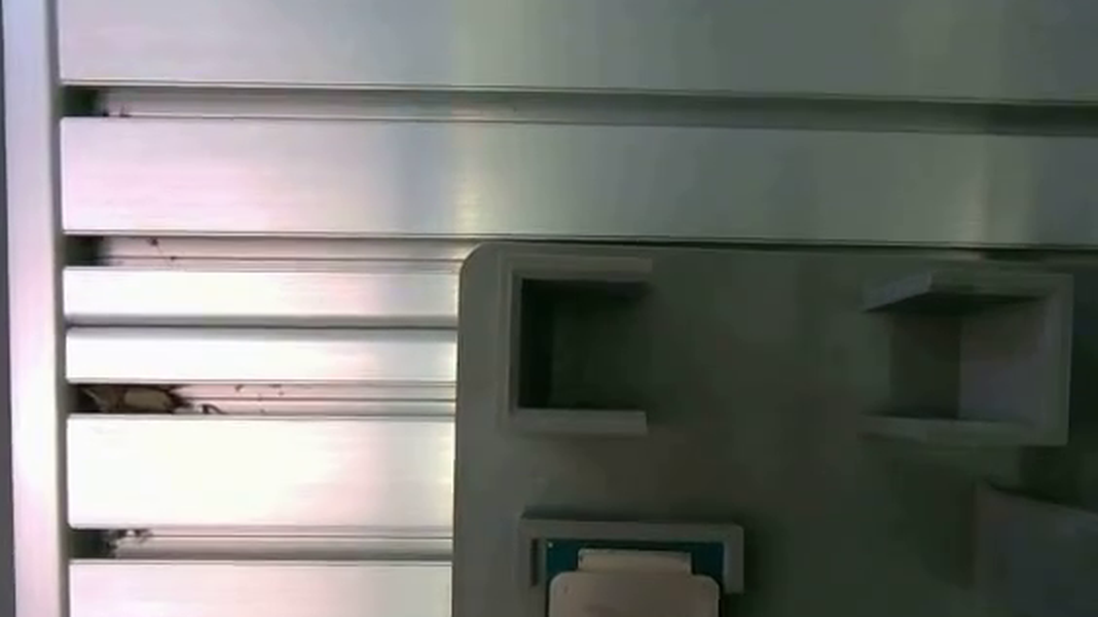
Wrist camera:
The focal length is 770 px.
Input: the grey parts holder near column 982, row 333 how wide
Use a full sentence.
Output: The real width of the grey parts holder near column 982, row 333 is roughly 4.5cm.
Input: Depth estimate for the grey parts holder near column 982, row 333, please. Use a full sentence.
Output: Seen from the camera, the grey parts holder near column 982, row 333 lies at a depth of 19.5cm.
